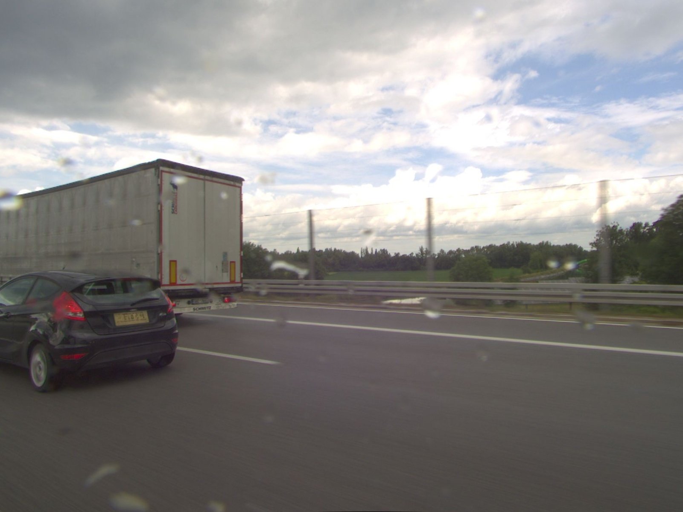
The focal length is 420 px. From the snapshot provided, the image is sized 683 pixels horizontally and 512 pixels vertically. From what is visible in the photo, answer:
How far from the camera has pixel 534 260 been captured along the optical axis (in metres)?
13.9

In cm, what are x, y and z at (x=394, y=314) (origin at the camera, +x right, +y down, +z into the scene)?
(173, 182, 1336)

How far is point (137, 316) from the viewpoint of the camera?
4632 mm

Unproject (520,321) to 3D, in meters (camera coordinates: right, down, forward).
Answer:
(4.95, 1.75, 11.23)

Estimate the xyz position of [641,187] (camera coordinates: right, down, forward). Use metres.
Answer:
(9.06, -2.00, 12.12)

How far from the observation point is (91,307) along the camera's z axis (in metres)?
4.93

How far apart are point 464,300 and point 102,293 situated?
11422 mm

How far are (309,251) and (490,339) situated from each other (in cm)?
1246

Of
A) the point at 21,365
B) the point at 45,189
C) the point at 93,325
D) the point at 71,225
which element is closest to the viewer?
the point at 93,325

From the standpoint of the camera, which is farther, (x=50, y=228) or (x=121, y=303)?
(x=50, y=228)

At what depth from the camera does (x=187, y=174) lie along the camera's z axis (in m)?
9.85

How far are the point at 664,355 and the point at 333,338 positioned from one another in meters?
6.14

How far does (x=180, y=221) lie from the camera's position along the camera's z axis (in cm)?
984

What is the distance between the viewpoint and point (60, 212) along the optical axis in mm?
13385

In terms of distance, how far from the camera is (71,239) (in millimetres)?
13030

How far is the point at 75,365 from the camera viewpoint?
4.73 meters

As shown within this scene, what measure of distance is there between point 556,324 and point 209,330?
8898mm

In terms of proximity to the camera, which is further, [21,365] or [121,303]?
[21,365]

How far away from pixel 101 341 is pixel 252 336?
516 centimetres

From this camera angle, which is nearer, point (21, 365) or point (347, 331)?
point (21, 365)

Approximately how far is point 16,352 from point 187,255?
14.2ft

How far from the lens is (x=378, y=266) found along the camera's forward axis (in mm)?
17582

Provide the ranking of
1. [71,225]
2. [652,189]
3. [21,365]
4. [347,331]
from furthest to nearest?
[71,225], [652,189], [347,331], [21,365]
